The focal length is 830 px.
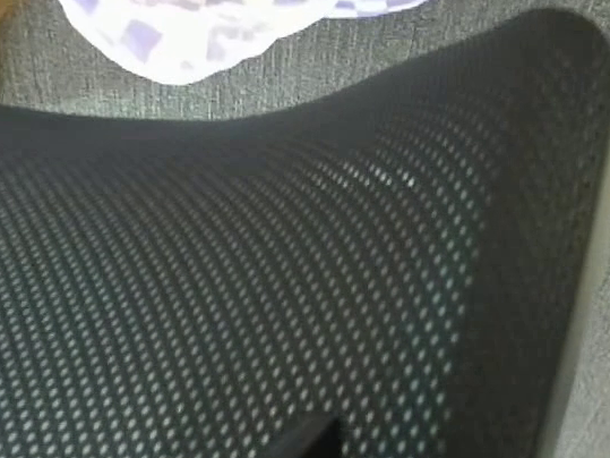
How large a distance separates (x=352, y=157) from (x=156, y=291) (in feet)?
0.18

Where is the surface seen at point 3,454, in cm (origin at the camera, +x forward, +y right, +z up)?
(17.4, -6.2, -4.7)

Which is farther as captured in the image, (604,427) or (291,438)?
(604,427)

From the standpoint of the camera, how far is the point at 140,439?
168 millimetres

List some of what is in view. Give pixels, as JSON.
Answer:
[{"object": "backrest mesh", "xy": [104, 270]}]

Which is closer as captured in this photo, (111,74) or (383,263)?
(383,263)

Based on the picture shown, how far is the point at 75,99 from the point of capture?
1465 mm

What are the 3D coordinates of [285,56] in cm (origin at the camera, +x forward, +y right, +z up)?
(135.7, -2.8, 27.3)

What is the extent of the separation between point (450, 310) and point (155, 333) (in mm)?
65

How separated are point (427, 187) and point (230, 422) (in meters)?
0.06

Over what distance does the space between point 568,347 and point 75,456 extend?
0.10 m

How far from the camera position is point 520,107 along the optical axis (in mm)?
177

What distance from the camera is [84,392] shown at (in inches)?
7.01

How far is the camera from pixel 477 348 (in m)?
0.15

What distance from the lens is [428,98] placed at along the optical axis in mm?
196

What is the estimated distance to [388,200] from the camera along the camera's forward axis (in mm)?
179

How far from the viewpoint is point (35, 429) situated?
0.576ft

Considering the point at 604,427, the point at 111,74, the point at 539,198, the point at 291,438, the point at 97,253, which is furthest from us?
the point at 604,427
